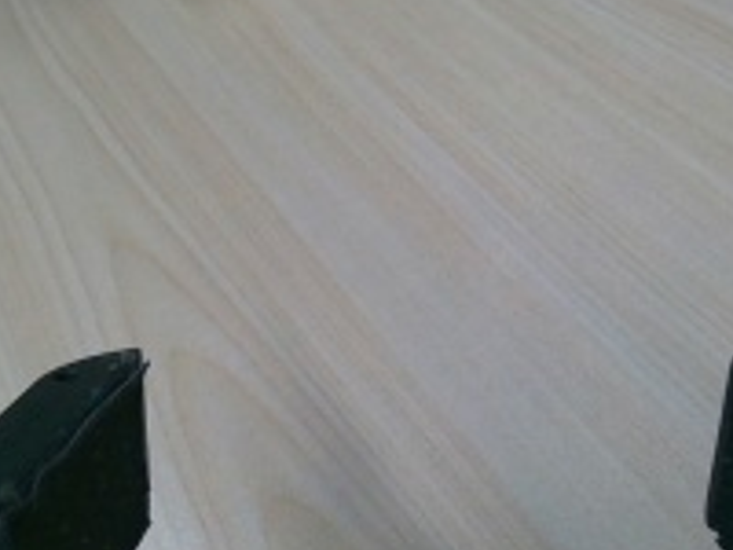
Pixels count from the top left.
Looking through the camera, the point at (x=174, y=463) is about 159 millimetres away.
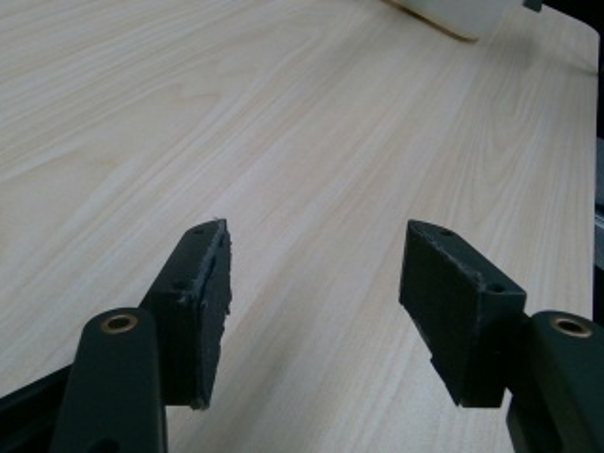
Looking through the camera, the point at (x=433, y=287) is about 90 millimetres away.
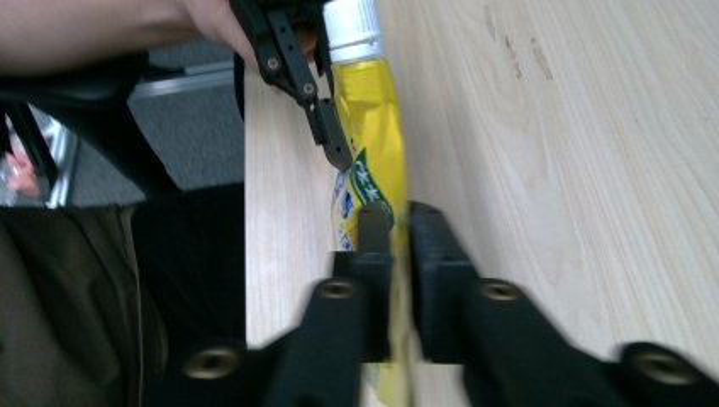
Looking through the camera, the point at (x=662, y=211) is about 282 millimetres away.
